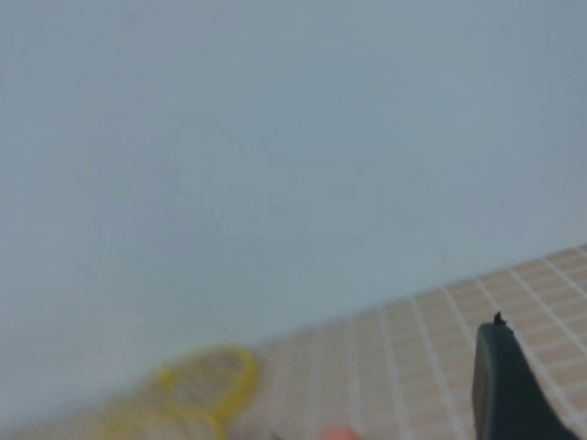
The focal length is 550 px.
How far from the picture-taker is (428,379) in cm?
43.0

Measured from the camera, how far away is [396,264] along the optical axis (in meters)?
0.560

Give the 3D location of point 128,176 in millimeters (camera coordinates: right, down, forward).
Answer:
(-151, -40, 528)

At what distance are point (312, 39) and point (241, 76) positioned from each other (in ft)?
0.229

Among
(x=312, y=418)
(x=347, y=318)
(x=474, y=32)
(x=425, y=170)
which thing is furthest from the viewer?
(x=347, y=318)

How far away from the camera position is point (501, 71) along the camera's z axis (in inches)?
19.57

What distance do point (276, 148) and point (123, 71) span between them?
14.6cm

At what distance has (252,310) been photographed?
57.5 cm

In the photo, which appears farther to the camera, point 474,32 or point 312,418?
point 474,32

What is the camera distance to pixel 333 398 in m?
0.450

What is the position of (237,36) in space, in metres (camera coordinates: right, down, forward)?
(-0.047, -0.157, 0.486)

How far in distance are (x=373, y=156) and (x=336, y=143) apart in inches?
1.46

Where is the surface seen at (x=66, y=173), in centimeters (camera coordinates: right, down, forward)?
(-20.5, -4.2, 52.8)

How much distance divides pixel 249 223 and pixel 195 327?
129mm

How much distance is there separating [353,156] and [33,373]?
39.8cm

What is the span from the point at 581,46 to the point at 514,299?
24.0 cm

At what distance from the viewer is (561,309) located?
46.2cm

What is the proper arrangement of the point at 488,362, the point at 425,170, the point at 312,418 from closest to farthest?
the point at 488,362 → the point at 312,418 → the point at 425,170

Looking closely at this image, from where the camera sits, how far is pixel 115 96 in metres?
0.505

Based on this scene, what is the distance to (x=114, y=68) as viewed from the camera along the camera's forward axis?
49.7cm

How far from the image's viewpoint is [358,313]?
578mm

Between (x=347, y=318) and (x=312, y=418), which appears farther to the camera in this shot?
(x=347, y=318)

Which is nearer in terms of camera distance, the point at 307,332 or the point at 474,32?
the point at 474,32
